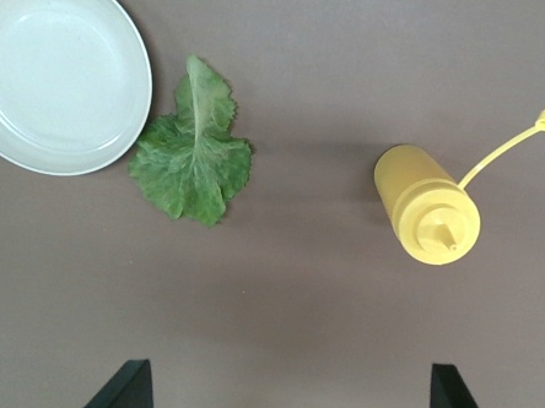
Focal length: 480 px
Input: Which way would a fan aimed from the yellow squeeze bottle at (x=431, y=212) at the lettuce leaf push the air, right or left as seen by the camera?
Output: left
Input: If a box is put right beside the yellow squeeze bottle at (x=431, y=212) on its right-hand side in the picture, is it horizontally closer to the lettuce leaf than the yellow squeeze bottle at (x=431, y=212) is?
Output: no
